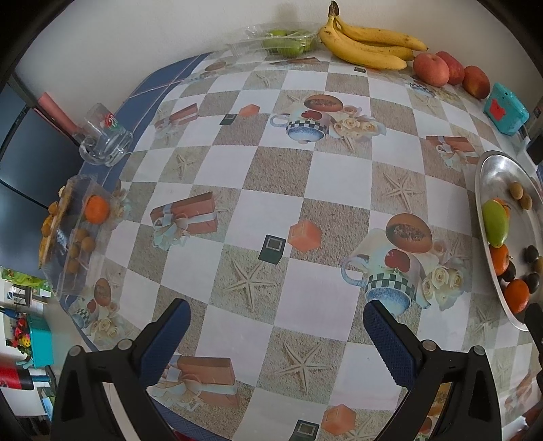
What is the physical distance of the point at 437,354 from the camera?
0.178ft

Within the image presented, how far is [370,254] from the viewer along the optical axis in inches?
6.78

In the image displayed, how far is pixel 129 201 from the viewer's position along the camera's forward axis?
9.89 inches

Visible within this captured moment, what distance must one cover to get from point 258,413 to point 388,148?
31.2 centimetres

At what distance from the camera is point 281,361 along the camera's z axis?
15.9 centimetres

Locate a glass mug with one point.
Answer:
(103, 141)

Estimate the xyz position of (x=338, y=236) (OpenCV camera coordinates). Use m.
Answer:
(0.057, -0.002, 0.183)

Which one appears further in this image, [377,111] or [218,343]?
[377,111]

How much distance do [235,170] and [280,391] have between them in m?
0.233

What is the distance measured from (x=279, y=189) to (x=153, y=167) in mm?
200

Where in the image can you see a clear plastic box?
[73,237]

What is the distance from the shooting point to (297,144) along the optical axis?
222 millimetres

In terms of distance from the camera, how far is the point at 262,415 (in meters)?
0.144

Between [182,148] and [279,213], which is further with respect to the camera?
[182,148]

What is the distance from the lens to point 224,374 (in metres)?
0.162

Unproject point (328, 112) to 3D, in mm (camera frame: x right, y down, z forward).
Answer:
(69, -164, 229)

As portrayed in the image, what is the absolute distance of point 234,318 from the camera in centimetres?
17.9

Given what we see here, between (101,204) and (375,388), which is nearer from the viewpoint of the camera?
(375,388)
